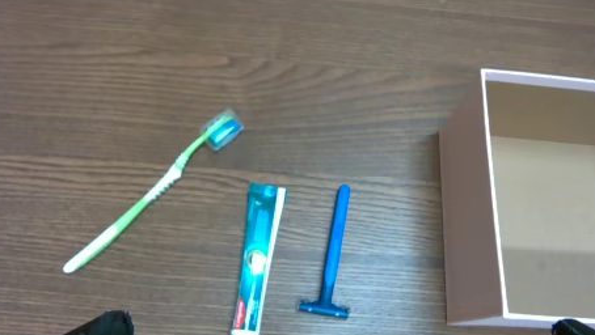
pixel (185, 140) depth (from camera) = 40.4 cm
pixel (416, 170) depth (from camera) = 39.5 cm
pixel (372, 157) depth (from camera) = 40.0 cm
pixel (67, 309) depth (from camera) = 34.4 cm
